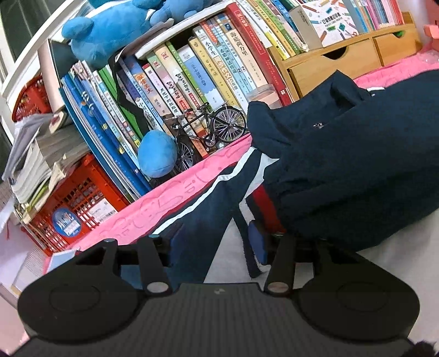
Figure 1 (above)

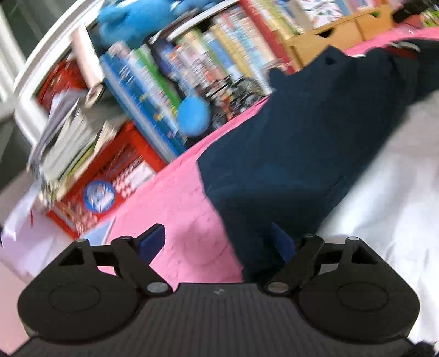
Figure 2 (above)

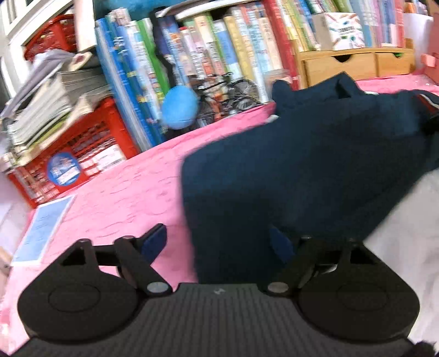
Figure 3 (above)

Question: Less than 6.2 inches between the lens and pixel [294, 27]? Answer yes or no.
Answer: no

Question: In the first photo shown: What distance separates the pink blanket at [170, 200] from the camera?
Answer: 11.6 inches or so.

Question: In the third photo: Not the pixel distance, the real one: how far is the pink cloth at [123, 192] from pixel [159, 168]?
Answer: Somewhere around 2.7 inches.

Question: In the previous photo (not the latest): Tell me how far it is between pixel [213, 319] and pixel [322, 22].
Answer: Roughly 21.5 inches.

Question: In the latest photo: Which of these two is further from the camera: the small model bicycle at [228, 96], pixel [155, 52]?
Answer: The small model bicycle at [228, 96] sits farther back.

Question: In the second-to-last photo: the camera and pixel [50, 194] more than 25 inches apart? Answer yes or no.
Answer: no

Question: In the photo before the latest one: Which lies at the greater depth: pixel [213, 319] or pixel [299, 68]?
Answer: Pixel [299, 68] is further away.

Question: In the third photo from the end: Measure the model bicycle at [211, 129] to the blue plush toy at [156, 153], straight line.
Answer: It comes to 4.4 inches.

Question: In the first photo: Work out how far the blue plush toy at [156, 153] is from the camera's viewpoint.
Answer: Roughly 12.0 inches.

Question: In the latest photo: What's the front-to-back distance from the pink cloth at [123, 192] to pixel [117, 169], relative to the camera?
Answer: Just about 2.3 inches.

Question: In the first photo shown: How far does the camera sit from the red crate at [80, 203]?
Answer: The depth is 13.4 inches.

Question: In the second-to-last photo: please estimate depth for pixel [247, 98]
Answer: 16.7 inches.

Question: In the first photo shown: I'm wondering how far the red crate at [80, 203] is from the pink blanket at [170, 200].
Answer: Somewhere around 8.2 inches.

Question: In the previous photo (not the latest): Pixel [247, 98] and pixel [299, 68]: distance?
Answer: Around 5.5 inches.

